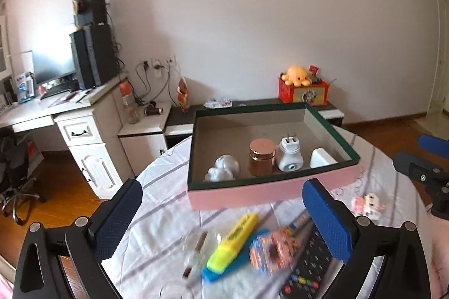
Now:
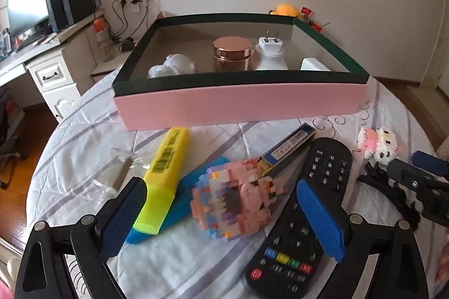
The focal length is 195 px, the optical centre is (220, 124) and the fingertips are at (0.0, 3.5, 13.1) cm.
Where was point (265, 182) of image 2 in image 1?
[290, 240]
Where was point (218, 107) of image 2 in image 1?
[257, 195]
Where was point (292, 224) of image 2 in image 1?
[306, 261]
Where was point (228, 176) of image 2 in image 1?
[271, 240]
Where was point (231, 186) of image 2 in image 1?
[273, 245]
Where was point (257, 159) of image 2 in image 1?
[285, 228]
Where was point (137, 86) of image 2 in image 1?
[202, 185]
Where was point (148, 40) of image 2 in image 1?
[194, 132]
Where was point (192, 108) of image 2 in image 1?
[240, 197]
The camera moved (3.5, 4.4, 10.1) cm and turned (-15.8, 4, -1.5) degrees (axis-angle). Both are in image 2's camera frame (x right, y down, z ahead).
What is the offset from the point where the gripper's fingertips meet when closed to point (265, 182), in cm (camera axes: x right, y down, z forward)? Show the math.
Same point in image 1: (290, 240)
Lens distortion: too large to triangulate
Estimated depth ≈ 12.3 cm
Right of the camera ≈ 3.0 cm
Down from the camera ≈ 3.9 cm
From the fingertips = (right, down, depth) − fingertips = (3.0, 3.9, 12.3) − (0.0, 3.5, 13.1) = (3.0, 0.4, -0.8) cm
Between the fingers? maybe
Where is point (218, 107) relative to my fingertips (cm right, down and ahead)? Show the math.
Same point in image 1: (257, 195)
Lens distortion: too large to triangulate
Estimated depth ≈ 18.1 cm
Right of the camera = (x − centre x) × depth / focal length = (218 − 220) × 18.1 / 195 = -0.2 cm
Down from the camera = (y − centre y) × depth / focal length = (107 − 124) × 18.1 / 195 = -1.6 cm
From the fingertips = (right, down, depth) − fingertips = (-0.2, -1.6, 18.1) − (0.0, 3.5, 13.1) = (-0.2, -5.1, 5.0) cm
Between the fingers? no
